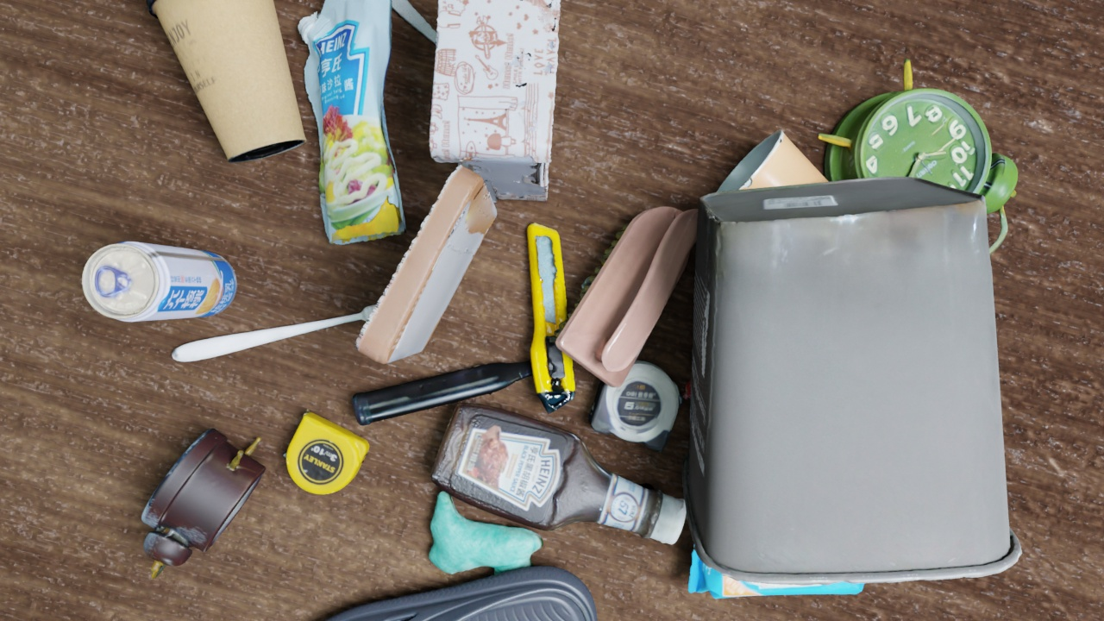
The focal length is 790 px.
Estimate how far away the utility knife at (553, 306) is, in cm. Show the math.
Opposite edges: (535, 223), (556, 410)
Real size across the view ~ 14.9 cm
Size in pixels = sqrt((556 - 535)**2 + (410 - 223)**2) = 188 px
Depth = focal length * real size / size in pixels = 790 * 14.9 / 188 = 62.6 cm
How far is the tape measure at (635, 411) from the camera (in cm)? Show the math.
Opposite edges: (599, 389), (677, 414)
Real size across the view ~ 6.5 cm
Size in pixels = sqrt((677 - 599)**2 + (414 - 389)**2) = 82 px
Depth = focal length * real size / size in pixels = 790 * 6.5 / 82 = 62.6 cm
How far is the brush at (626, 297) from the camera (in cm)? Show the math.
Opposite edges: (693, 209), (593, 375)
Real size across the view ~ 14.8 cm
Size in pixels = sqrt((693 - 593)**2 + (375 - 209)**2) = 194 px
Depth = focal length * real size / size in pixels = 790 * 14.8 / 194 = 60.3 cm
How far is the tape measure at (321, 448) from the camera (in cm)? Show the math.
Opposite edges: (290, 441), (356, 474)
Real size across the view ~ 5.9 cm
Size in pixels = sqrt((356 - 290)**2 + (474 - 441)**2) = 74 px
Depth = focal length * real size / size in pixels = 790 * 5.9 / 74 = 63.0 cm
